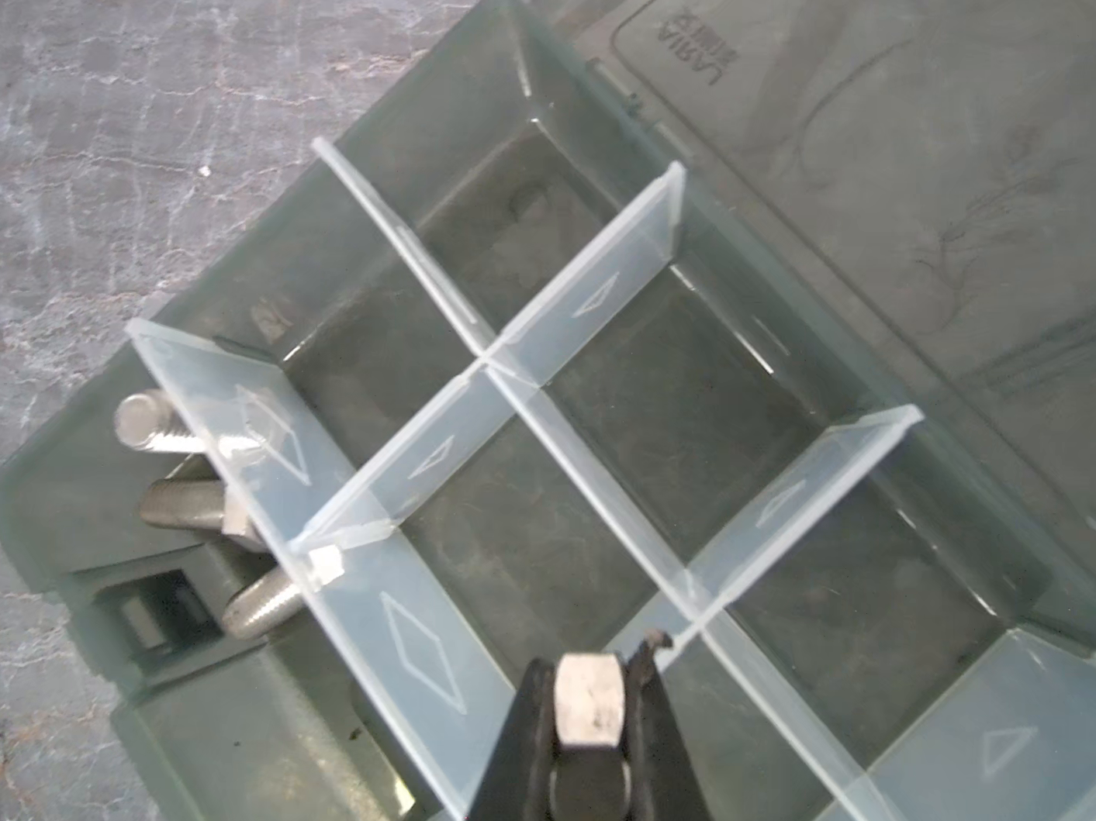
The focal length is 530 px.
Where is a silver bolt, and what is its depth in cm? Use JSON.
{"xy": [152, 428], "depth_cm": 13.8}
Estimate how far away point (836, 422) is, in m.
0.162
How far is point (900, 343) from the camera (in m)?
0.169
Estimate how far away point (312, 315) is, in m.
0.186
